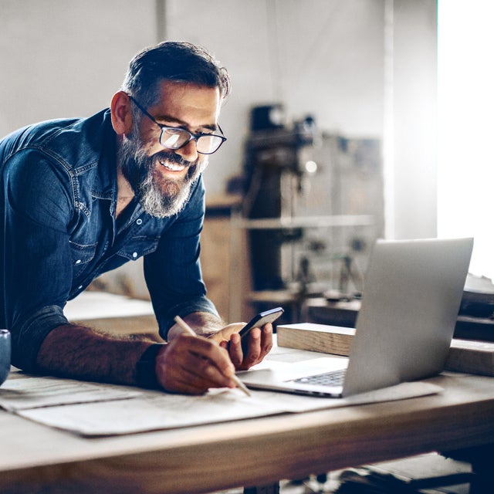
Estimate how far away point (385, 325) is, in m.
1.149
